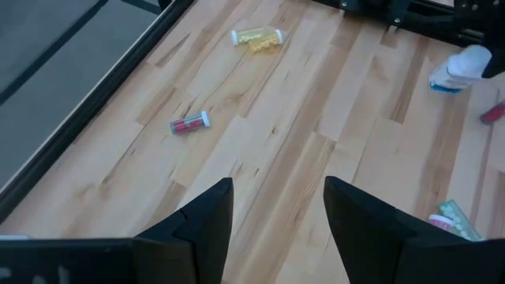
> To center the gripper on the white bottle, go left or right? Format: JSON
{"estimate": "right"}
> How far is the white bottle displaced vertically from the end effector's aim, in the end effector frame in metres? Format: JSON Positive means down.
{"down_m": -0.026}
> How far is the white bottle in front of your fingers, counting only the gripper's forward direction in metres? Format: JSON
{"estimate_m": 0.288}
